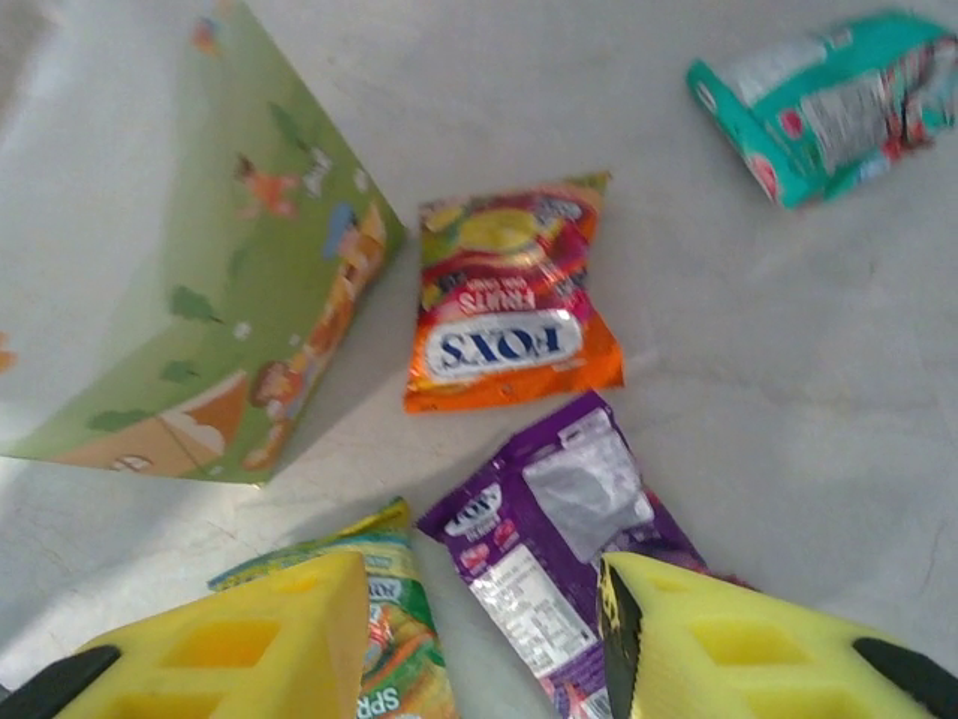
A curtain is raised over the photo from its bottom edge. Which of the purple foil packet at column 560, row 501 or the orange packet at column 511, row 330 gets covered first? The purple foil packet
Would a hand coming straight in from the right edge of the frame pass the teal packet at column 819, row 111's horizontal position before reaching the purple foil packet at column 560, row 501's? Yes
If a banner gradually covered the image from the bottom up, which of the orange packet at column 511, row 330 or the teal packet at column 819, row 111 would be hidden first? The orange packet
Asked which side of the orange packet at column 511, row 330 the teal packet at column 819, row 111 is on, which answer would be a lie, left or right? Left
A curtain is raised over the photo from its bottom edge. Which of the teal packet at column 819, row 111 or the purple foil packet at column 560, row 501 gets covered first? The purple foil packet
